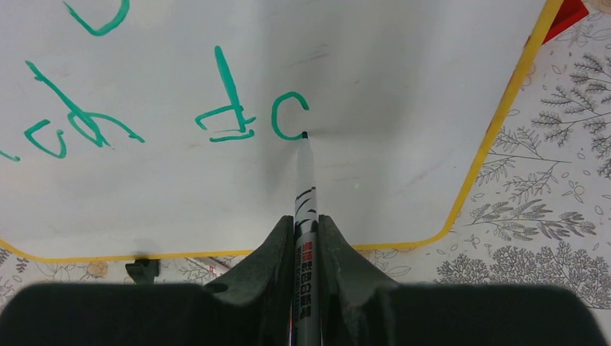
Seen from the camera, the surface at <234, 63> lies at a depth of one hundred fifty-four millimetres.
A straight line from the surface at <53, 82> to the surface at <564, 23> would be three hundred thirty-seven millimetres long.
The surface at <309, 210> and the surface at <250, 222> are one hundred fifteen millimetres apart.
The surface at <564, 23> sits two hundred sixty millimetres from the camera.
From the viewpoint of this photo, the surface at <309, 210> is one hundred forty-five millimetres away.
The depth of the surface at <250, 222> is two hundred fifty millimetres.
